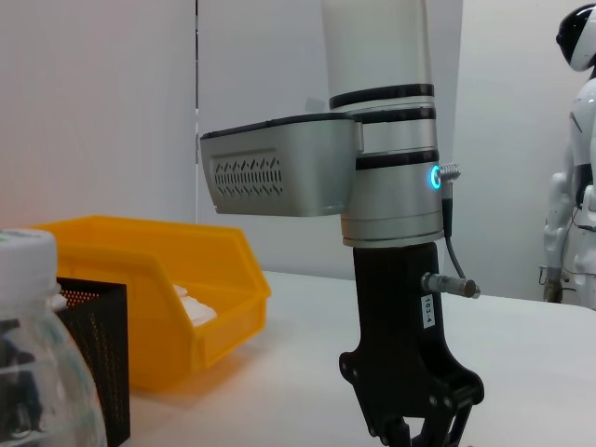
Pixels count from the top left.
further back: the surface at (484, 369) or the surface at (565, 167):
the surface at (565, 167)
farther from viewpoint the surface at (555, 110) vs the surface at (127, 211):
the surface at (555, 110)
depth of the surface at (80, 315):
0.336 m
